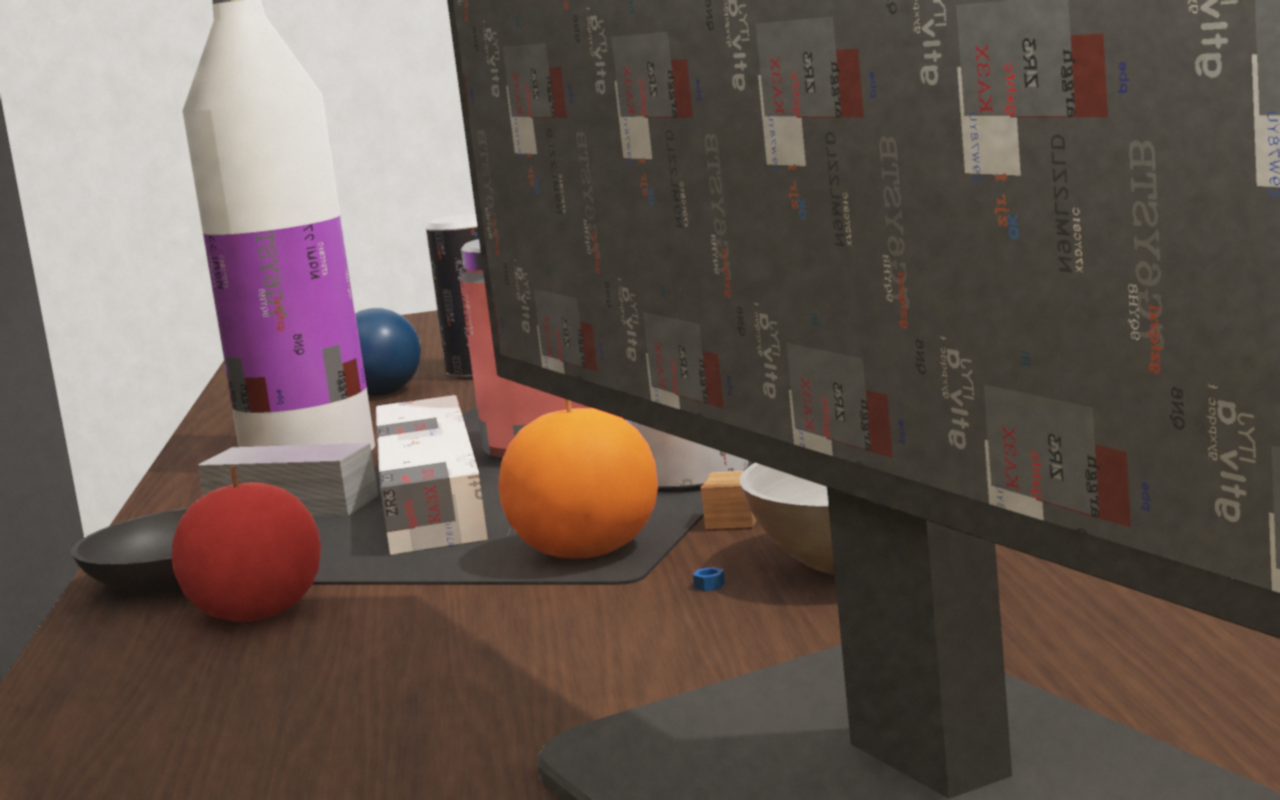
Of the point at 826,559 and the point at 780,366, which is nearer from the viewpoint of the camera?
the point at 780,366

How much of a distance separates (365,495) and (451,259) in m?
0.35

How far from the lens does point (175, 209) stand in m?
4.39

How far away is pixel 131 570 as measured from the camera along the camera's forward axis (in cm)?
86.1

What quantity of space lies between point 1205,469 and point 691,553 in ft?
1.54

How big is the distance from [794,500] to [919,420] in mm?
345

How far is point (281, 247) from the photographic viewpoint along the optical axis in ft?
3.59

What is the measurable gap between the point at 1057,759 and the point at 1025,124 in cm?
23.0

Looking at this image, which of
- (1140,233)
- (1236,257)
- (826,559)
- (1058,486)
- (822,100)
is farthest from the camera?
(826,559)

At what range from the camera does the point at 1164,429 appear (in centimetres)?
41.6

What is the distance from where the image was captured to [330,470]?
0.99 metres

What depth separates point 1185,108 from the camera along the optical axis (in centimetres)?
38.9

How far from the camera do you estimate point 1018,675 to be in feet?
2.18

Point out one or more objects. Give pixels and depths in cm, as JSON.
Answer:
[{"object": "bottle", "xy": [274, 238], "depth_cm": 109.1}, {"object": "cube", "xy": [725, 503], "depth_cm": 88.7}]

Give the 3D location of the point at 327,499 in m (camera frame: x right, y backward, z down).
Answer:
(-0.178, -0.998, 0.057)

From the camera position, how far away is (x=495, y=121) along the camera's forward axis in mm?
741

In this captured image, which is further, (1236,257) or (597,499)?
(597,499)

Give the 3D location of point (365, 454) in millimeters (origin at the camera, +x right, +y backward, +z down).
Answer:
(-159, -1019, 32)
